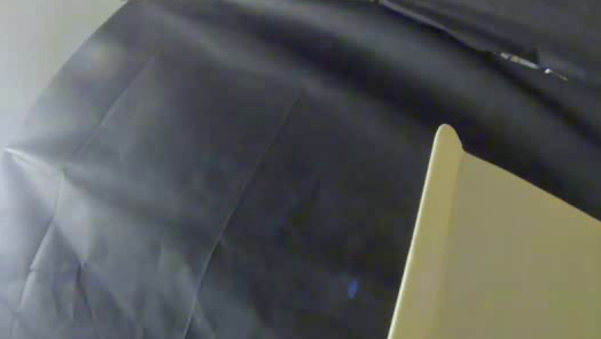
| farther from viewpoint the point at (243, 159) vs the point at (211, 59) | the point at (211, 59) |
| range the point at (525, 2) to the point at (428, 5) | 218 millimetres |
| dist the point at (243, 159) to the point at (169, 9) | 622 millimetres |
